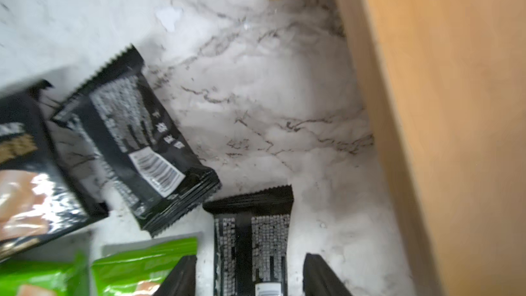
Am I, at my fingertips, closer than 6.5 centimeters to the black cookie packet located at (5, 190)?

no

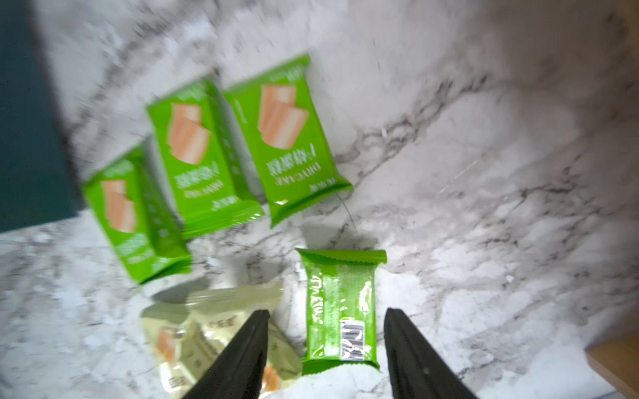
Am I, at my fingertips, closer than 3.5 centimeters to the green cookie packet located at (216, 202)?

no

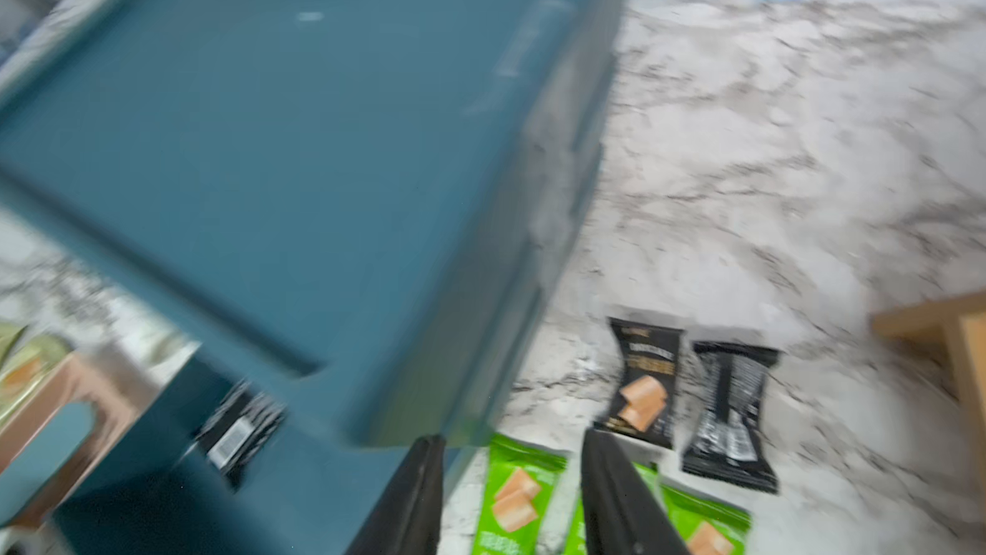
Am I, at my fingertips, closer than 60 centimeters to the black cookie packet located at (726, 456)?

yes

